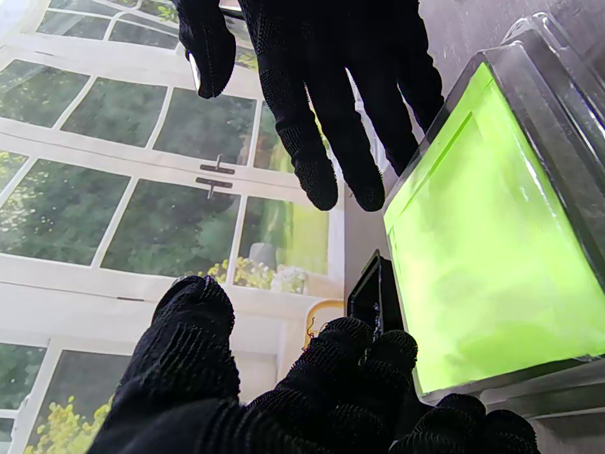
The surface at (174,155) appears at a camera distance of 73.9 cm.
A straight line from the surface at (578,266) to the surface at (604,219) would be 1.5 cm long.
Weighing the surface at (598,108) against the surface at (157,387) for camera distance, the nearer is the surface at (157,387).
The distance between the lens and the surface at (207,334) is 7.5 cm.
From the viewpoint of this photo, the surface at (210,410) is 5.5 cm away.
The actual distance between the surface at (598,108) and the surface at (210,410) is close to 13.7 cm.
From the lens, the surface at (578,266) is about 8.4 cm away.
